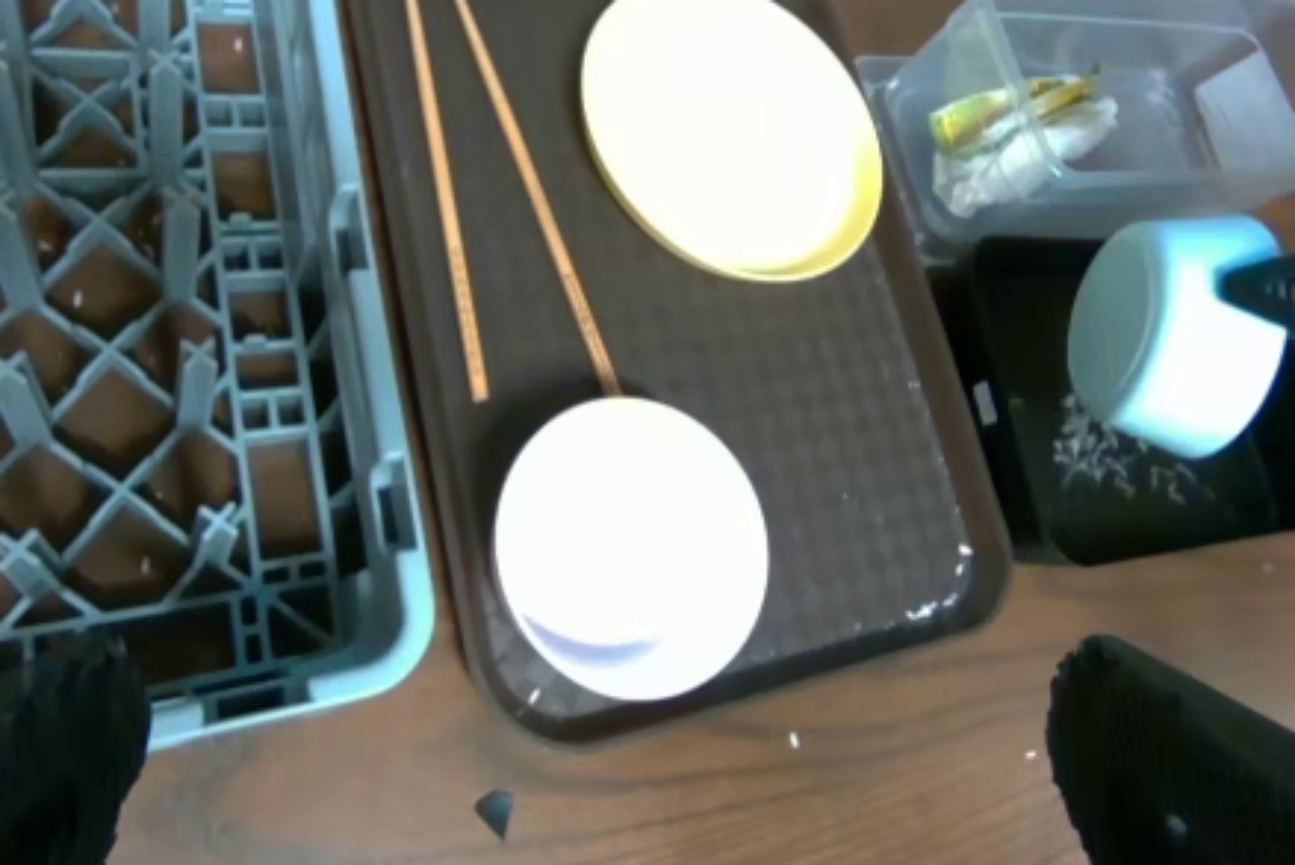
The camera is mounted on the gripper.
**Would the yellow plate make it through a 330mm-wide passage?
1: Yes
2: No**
1

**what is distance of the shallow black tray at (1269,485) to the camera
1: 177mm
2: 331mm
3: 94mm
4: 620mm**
4

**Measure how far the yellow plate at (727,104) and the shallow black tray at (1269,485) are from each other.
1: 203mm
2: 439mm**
2

